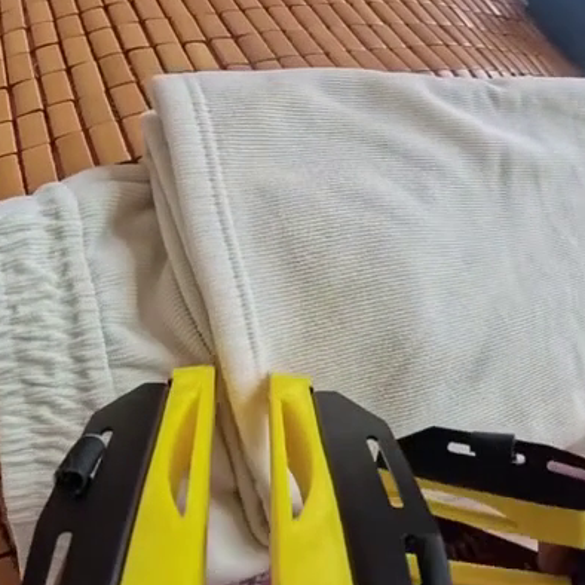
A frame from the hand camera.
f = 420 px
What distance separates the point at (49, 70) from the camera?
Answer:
281 mm
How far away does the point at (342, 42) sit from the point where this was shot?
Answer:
368 mm
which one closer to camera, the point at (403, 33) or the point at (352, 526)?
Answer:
the point at (352, 526)
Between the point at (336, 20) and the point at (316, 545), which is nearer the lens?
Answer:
the point at (316, 545)
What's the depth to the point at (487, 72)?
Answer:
411 mm
